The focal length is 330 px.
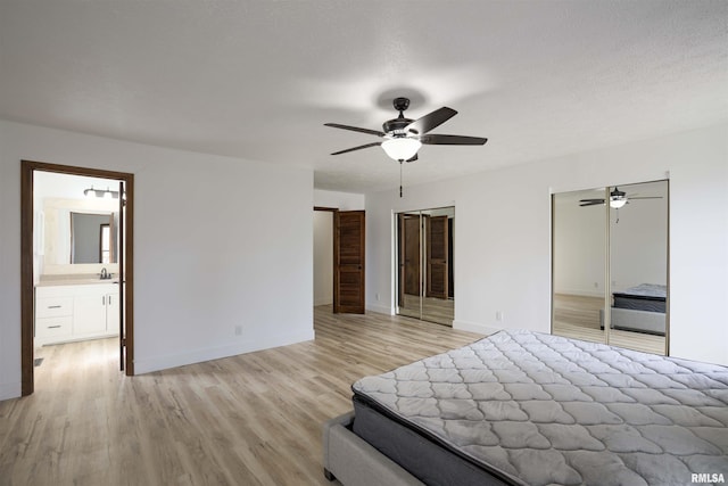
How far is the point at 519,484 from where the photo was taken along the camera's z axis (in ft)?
3.78

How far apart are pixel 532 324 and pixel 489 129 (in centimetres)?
277

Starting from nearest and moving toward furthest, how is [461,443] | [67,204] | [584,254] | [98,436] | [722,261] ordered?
[461,443] → [98,436] → [722,261] → [584,254] → [67,204]

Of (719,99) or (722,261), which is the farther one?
(722,261)

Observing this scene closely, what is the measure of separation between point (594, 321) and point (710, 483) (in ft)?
11.1

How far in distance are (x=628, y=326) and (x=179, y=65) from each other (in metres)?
4.99

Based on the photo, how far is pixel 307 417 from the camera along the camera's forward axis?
2613 millimetres

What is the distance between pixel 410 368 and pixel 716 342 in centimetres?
318

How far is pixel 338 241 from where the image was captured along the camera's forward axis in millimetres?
6750

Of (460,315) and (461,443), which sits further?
(460,315)

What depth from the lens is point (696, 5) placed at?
155cm

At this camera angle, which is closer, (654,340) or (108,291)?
(654,340)

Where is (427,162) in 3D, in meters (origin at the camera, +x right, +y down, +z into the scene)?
(0.85, -1.08, 4.43)

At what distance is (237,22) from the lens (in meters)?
1.67

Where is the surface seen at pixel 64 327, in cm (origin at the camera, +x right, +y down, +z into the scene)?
(-410, 115, 452)

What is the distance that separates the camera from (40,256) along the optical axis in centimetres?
477

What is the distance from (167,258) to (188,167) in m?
1.07

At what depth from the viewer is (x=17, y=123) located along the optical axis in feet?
9.79

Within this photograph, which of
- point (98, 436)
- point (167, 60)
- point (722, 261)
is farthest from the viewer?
point (722, 261)

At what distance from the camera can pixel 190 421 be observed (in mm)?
2559

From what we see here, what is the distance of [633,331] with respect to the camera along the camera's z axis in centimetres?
377

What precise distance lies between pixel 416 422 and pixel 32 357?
11.9 feet

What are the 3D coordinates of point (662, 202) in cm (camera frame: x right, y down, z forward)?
(318, -44, 352)
